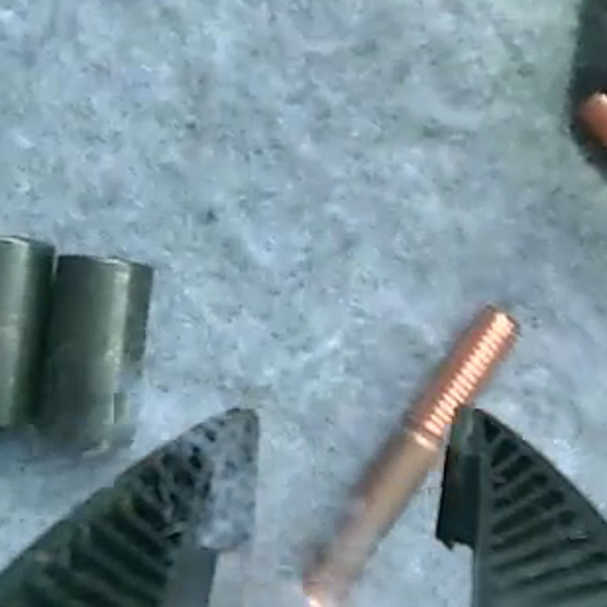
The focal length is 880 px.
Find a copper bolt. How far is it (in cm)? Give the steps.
Position in the image: (411, 452)
Edge pixels: (308, 602), (508, 312)
Apparent span = √((508 - 308)² + (602 - 312)²) = 352 px
Actual span ≈ 6.6 cm
Depth = focal length × actual span / apparent span = 880 × 6.6 / 352 = 16.5 cm
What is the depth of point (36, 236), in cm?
17.5
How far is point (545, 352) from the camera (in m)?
0.178
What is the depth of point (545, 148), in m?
0.180
